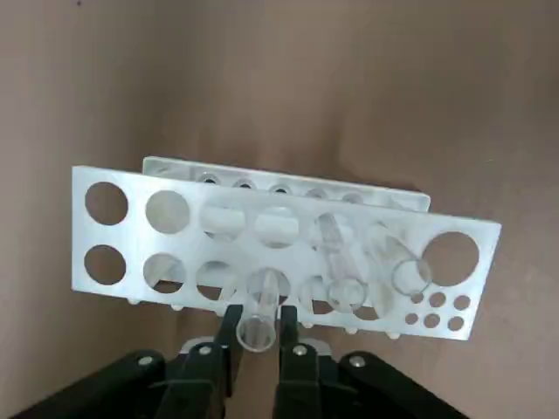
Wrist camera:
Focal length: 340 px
the rack at x=288, y=240 fingertip range = 4.4cm.
